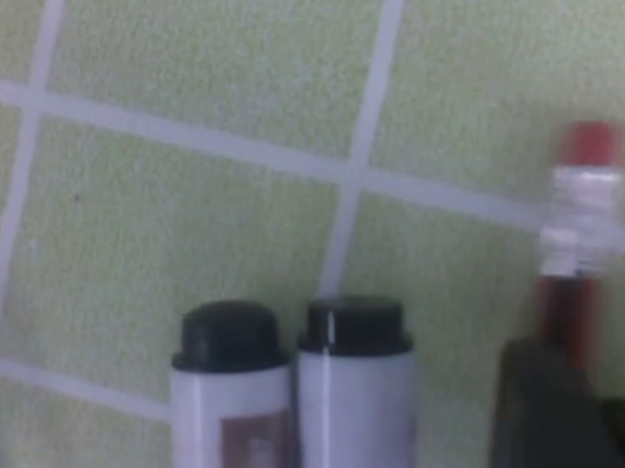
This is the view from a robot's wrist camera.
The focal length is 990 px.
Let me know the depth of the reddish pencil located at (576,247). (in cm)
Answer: About 13.5 cm
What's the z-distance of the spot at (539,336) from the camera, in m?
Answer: About 0.135 m
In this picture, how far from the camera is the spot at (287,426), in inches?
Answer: About 5.3 in
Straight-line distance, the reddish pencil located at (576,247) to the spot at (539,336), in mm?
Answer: About 13 mm
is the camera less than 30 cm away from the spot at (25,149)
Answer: Yes
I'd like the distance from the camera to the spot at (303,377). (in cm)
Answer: About 13.4 cm
